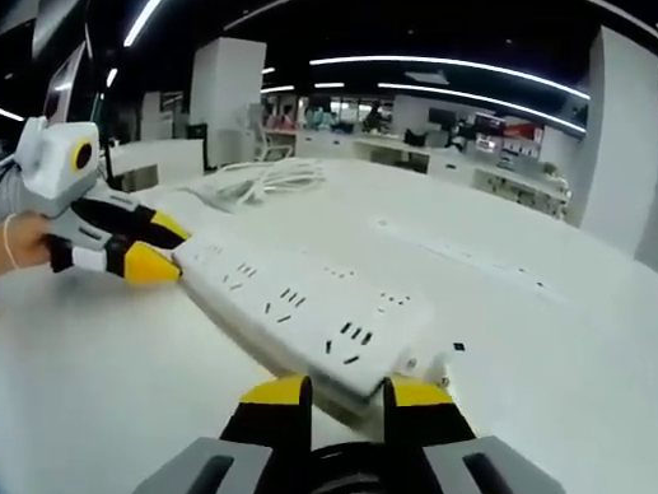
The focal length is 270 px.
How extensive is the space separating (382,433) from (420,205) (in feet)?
1.422

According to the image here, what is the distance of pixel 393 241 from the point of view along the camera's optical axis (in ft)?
1.034

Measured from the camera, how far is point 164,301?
186mm

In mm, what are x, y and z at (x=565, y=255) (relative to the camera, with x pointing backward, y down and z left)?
(-337, 7, -413)

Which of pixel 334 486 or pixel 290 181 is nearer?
pixel 334 486

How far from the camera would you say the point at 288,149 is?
9.619 ft

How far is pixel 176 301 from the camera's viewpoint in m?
0.188

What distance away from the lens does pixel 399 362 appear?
0.391ft

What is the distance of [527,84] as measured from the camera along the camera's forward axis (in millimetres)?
2771

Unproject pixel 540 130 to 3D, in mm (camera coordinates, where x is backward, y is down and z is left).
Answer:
(-3216, -2079, -3531)

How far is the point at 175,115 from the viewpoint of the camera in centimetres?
412.3

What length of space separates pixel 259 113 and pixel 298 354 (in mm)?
3591

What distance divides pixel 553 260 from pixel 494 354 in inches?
11.16

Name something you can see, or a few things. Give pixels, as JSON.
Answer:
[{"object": "small white charger", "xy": [433, 372]}, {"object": "black cord", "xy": [337, 467]}]

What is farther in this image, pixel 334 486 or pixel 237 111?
pixel 237 111

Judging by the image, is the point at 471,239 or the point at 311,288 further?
the point at 471,239

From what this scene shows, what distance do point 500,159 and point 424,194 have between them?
414.5cm

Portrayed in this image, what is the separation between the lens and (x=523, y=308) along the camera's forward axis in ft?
0.657
